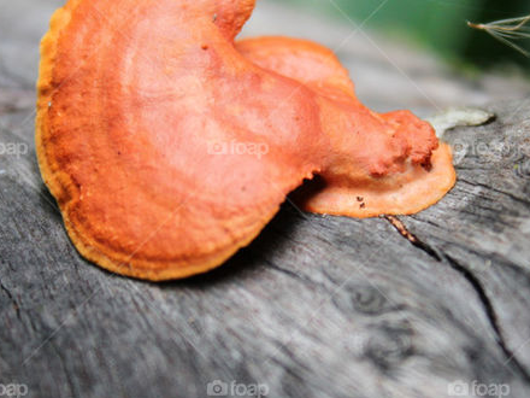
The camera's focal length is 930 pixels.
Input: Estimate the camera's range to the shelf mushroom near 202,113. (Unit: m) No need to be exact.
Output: That's 0.11 m.
